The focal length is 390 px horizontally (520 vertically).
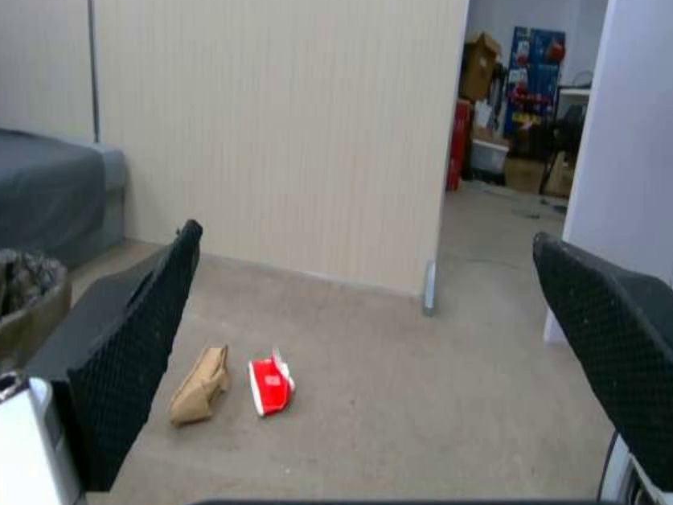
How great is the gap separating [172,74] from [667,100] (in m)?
1.583

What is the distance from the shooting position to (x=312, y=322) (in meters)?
1.241

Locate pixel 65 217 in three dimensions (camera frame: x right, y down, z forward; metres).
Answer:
(-0.835, -0.081, 1.219)

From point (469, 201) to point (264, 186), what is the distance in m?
2.289

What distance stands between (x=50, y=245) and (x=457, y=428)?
120.1cm

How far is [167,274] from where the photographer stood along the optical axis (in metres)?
0.093

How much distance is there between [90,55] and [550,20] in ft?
21.390

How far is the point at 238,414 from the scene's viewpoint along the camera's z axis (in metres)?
0.851

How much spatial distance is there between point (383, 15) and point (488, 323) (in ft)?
2.845

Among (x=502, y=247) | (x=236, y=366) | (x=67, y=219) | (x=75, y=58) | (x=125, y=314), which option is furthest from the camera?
(x=502, y=247)

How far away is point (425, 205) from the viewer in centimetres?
142.7

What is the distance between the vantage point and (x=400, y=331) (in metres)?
1.255

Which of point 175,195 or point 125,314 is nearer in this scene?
point 125,314

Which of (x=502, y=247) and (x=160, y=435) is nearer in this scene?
(x=160, y=435)

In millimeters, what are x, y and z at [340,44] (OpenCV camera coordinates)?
(15, -536, 1359)

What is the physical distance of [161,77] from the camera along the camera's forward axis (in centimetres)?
147.0

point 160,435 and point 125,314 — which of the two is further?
point 160,435

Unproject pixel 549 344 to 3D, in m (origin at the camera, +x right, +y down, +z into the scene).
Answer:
(0.704, 0.228, 1.298)

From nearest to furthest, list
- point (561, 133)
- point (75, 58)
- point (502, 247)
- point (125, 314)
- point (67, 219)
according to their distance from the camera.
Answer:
1. point (125, 314)
2. point (67, 219)
3. point (75, 58)
4. point (502, 247)
5. point (561, 133)

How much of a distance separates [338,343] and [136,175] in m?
0.991

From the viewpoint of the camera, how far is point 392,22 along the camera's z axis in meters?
1.322

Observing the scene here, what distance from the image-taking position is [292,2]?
1.353 meters

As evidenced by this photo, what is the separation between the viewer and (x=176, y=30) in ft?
4.684
